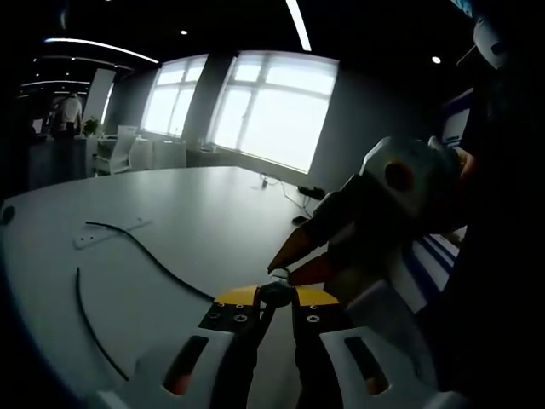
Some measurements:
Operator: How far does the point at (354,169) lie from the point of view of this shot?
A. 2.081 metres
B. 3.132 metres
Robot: A
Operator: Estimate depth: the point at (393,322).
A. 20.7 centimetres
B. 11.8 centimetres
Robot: A
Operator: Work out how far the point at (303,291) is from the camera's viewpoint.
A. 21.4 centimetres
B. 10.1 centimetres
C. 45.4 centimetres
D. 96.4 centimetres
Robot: B
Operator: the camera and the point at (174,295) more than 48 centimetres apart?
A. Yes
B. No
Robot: B
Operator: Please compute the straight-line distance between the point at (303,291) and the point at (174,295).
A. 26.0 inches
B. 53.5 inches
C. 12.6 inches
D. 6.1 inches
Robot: C
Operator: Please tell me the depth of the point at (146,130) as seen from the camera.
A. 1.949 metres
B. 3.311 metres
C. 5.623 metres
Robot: B
